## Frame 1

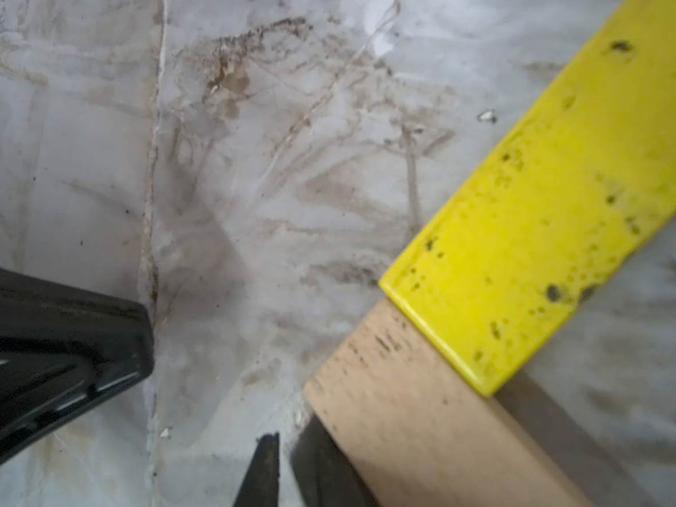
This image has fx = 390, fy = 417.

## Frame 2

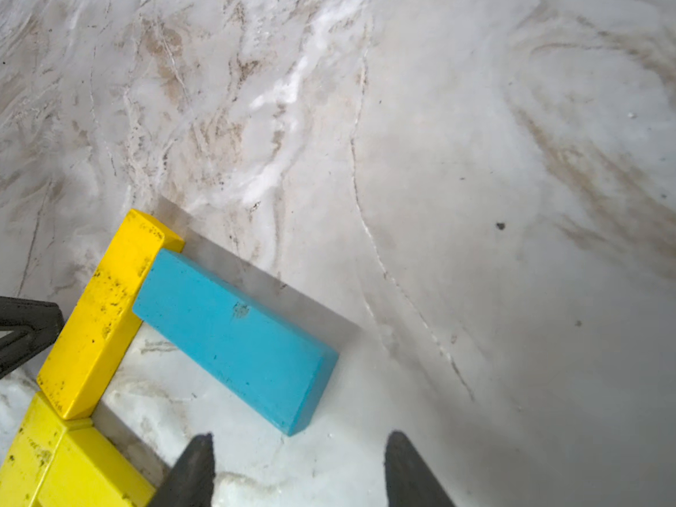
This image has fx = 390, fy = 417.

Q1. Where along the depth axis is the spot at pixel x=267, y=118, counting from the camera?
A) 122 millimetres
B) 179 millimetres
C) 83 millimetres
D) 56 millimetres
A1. B) 179 millimetres

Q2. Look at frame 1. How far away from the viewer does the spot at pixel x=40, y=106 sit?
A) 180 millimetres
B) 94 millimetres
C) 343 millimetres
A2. A) 180 millimetres

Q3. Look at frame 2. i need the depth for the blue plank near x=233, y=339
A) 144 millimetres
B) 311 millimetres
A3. A) 144 millimetres

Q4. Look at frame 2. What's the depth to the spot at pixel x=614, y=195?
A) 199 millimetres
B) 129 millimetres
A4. B) 129 millimetres

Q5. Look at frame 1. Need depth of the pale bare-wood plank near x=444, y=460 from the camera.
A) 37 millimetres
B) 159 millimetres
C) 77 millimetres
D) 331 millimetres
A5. C) 77 millimetres

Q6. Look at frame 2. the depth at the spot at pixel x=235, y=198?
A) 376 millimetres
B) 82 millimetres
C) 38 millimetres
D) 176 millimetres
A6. D) 176 millimetres

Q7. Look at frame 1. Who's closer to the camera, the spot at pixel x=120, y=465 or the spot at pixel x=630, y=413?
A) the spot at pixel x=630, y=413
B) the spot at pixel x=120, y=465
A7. A) the spot at pixel x=630, y=413

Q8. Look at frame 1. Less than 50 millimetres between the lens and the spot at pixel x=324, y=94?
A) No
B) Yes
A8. A) No

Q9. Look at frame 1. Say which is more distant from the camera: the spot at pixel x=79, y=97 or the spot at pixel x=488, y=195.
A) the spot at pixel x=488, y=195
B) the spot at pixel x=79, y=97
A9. B) the spot at pixel x=79, y=97

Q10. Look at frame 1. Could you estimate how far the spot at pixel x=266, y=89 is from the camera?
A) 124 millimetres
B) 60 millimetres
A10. A) 124 millimetres

